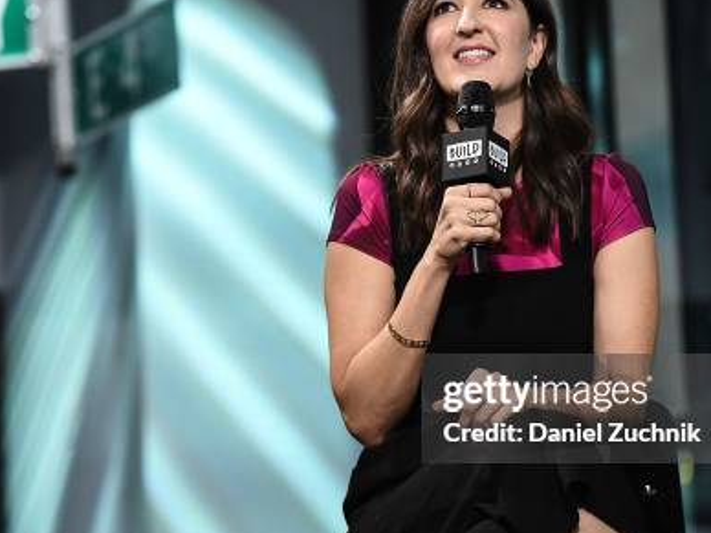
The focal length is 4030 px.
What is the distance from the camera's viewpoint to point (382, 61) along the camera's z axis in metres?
13.3

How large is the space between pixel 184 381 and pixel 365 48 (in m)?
1.55

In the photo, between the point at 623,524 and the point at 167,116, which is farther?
the point at 167,116

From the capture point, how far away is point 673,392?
18.7 ft

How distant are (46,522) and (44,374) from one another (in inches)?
20.4

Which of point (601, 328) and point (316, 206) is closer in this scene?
point (601, 328)

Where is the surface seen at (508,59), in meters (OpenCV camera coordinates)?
(0.19, -0.26, 5.00)

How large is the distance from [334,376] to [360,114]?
8.33 meters

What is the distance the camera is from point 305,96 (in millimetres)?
12954

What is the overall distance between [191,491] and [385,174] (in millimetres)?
7331

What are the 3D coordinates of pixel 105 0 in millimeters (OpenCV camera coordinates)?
(-794, -843, 12778)

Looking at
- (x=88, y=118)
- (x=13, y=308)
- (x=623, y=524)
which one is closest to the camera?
(x=623, y=524)

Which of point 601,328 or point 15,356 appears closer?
point 601,328

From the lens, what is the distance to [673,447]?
4694 millimetres

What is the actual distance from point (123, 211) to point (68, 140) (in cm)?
307

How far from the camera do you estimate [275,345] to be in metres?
12.7

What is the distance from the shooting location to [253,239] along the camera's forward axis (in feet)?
41.6

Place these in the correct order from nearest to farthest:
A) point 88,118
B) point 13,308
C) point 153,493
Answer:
point 88,118, point 153,493, point 13,308

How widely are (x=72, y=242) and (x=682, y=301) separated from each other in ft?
10.0

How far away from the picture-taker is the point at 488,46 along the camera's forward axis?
5.00 m

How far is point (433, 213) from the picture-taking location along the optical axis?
16.3 ft

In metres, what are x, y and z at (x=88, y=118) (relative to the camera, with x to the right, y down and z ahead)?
(-0.66, -0.37, 9.90)

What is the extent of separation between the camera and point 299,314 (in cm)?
1275
